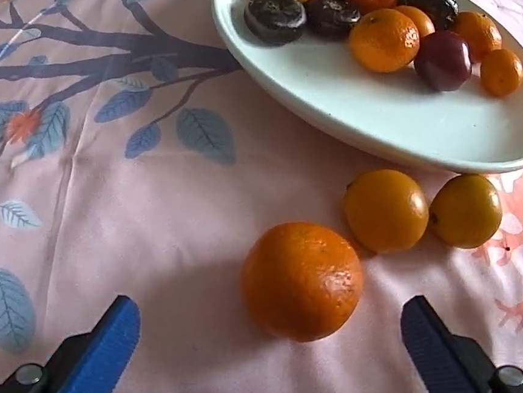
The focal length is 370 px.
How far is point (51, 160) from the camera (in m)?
0.169
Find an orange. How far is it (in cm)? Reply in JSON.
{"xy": [300, 273], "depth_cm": 11.8}
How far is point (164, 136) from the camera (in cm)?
18.5
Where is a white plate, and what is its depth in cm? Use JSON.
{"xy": [391, 117], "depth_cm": 20.6}
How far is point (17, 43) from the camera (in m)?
0.227
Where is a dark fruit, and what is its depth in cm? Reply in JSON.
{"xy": [273, 16], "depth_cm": 21.3}
